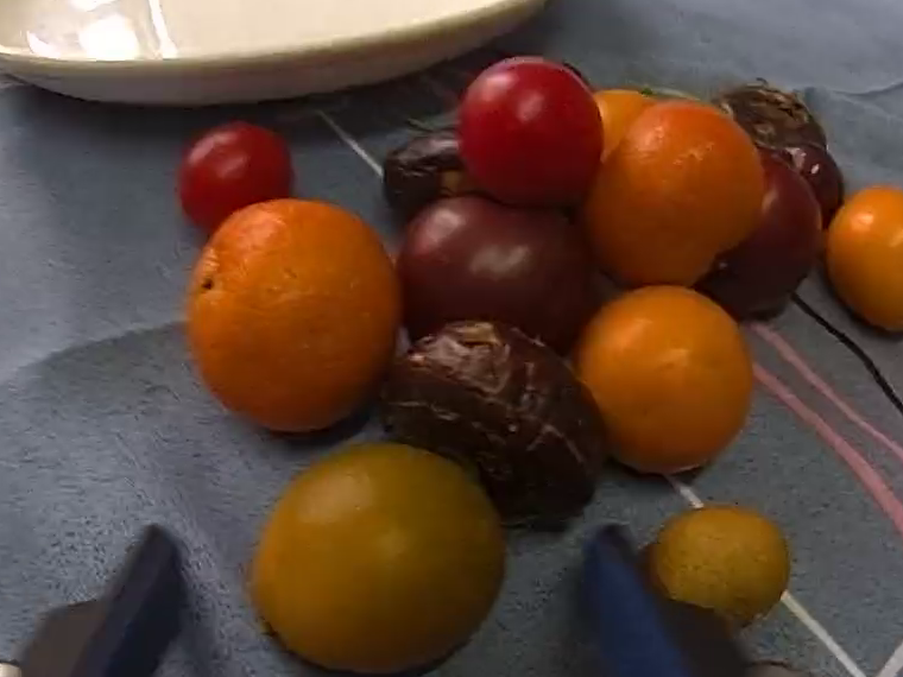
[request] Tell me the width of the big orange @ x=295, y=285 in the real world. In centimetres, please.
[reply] 4.0 centimetres.
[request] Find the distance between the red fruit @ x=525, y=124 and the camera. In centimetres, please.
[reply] 13.1 centimetres.
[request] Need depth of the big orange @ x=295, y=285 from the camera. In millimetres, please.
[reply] 129 millimetres.
